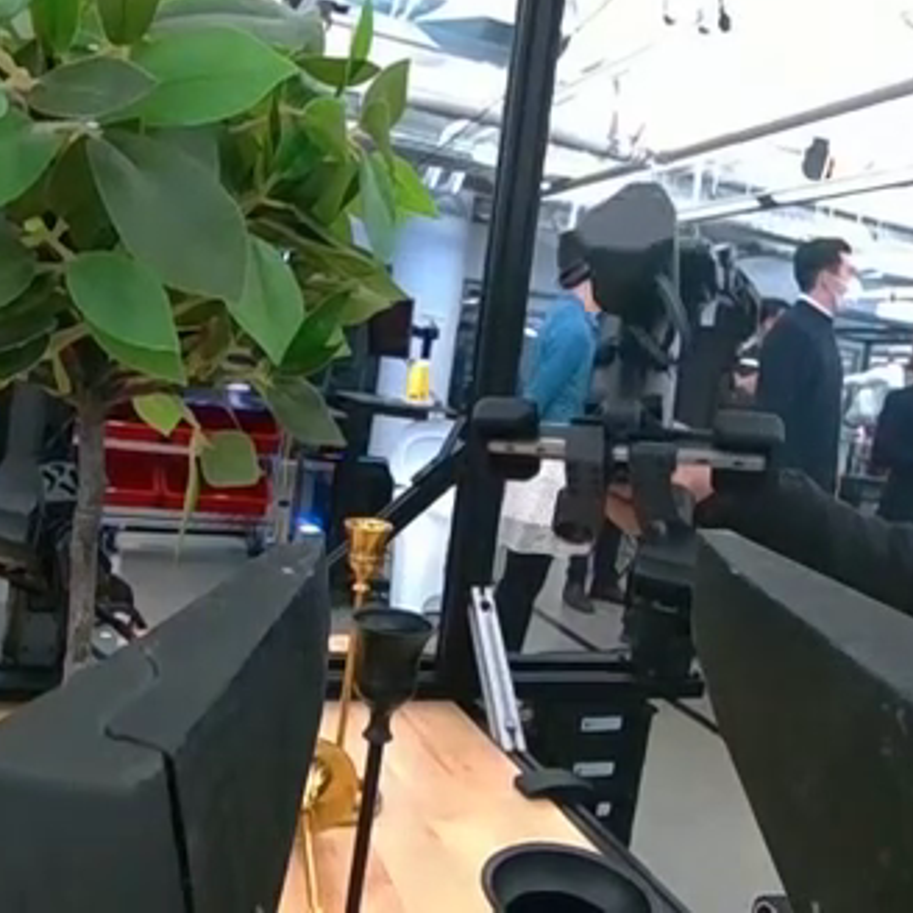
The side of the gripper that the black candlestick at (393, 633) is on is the left.
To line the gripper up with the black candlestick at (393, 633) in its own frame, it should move 2.6 cm left and 12.6 cm down.
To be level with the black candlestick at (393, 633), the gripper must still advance 18.1 cm.
